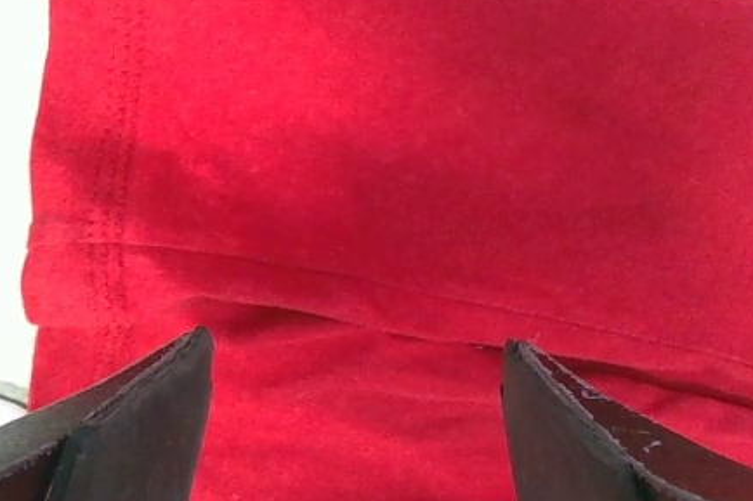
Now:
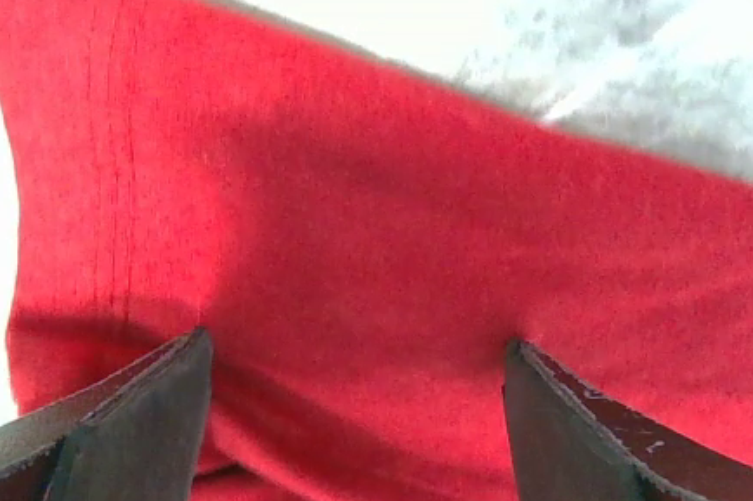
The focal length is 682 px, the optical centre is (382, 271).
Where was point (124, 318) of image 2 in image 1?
[135, 143]
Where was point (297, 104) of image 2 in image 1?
out of view
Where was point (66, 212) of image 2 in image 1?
[90, 45]
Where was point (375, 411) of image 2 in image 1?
[344, 215]
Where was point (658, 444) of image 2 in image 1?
on the gripper
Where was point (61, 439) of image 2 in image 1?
on the gripper
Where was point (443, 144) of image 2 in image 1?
out of view
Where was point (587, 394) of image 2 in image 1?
on the gripper
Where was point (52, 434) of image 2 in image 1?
on the gripper
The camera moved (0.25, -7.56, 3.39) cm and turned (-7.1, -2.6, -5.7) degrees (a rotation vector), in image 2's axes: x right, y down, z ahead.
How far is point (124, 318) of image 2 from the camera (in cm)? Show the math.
Same point in image 1: (135, 143)
Lens distortion: small
Without the rotation = (135, 143) rotated by (7.1, 2.6, 5.7) degrees = (180, 33)
Parallax in y = 33 - 318 = -285 px
Pixels from centre = 33 - 271 = -238 px
Depth = (focal length × move down - pixels from centre × move ahead) / parallax = (682 × (-7.56) - (-238) × 3.39) / (-285) = (-5155.92 - (-806.82)) / (-285) = -4349.1 / (-285) = 15.3 cm
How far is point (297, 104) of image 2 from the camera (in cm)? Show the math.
Same point in image 1: out of view, so can't triangulate
Estimated depth ≈ 11.6 cm
